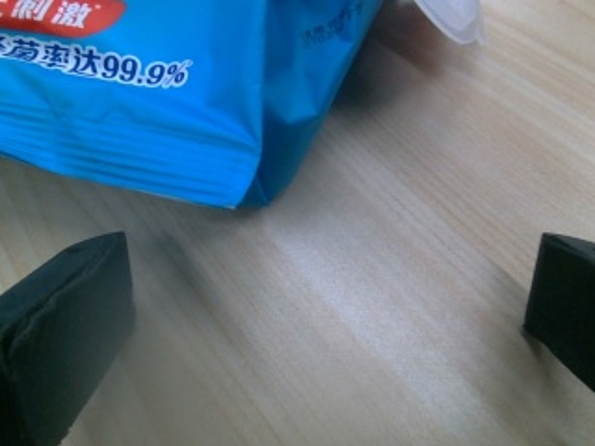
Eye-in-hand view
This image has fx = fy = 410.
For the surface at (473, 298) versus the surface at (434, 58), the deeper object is the surface at (434, 58).
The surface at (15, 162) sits 11.6 cm from the camera.
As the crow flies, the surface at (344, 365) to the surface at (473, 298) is 3.7 cm.
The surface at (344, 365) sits 9.1 cm from the camera.
